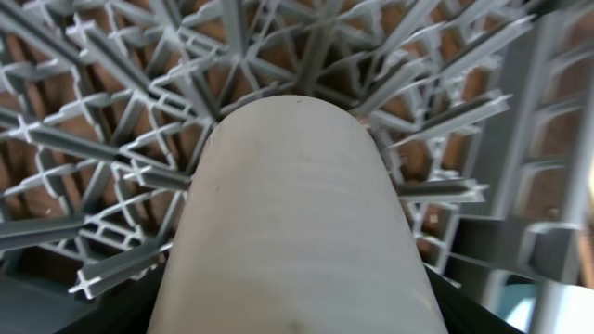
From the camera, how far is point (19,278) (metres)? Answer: 0.195 meters, roughly.
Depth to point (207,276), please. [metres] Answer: About 0.061 meters.
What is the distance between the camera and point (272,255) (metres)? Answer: Estimated at 0.061 meters.
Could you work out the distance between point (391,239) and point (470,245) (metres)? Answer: 0.187 meters
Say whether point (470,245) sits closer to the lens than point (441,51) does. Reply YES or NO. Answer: YES
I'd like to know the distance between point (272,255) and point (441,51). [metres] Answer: Approximately 0.266 meters.
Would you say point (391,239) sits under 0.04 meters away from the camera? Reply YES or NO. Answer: NO
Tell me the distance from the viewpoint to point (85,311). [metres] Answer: Depth: 0.189 meters.
